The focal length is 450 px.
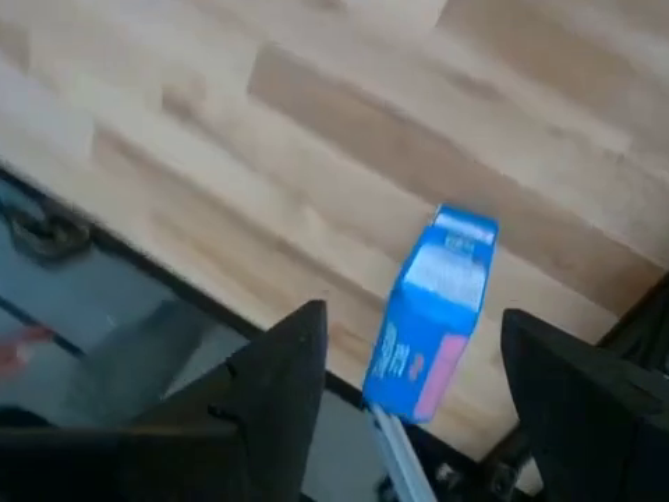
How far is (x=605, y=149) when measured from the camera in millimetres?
258

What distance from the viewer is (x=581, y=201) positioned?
0.274 m

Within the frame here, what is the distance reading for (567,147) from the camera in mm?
264

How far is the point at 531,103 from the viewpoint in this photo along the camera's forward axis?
0.862 ft

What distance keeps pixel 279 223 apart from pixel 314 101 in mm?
101

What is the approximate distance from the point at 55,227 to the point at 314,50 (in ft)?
0.925

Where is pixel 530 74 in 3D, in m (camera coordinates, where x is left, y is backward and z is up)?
(-0.115, -0.257, 0.104)

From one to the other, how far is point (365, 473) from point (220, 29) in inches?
16.10

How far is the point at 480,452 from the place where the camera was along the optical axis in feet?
1.272

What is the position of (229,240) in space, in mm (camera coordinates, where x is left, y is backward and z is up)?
(88, -391, 9)

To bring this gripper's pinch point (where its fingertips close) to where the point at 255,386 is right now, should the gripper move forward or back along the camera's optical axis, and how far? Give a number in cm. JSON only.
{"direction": "back", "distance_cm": 3.9}

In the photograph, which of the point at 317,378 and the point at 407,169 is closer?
the point at 317,378

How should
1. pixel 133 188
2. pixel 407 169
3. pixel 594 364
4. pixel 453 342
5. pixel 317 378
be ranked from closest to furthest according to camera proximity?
pixel 594 364
pixel 317 378
pixel 453 342
pixel 407 169
pixel 133 188

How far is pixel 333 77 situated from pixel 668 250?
0.241 metres

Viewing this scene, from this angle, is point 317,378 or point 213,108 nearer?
point 317,378

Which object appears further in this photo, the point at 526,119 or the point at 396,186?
the point at 396,186

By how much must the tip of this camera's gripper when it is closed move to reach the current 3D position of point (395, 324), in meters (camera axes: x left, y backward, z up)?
(-0.010, -0.104, -0.016)

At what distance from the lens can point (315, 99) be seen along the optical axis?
0.313 meters

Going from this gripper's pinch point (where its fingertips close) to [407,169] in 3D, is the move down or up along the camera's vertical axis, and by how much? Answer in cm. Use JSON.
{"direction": "up", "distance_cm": 7.5}

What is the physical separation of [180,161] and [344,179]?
142 millimetres

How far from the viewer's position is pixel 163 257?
0.428 m

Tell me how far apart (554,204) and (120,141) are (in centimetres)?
34.3

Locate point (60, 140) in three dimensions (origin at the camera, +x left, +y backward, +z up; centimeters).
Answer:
(24.0, -41.4, 9.8)

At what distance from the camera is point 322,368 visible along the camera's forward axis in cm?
10.6

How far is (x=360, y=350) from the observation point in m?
0.389

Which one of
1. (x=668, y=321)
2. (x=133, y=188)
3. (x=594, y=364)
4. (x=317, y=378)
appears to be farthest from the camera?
(x=133, y=188)

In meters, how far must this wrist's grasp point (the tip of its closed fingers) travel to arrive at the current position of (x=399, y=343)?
0.109
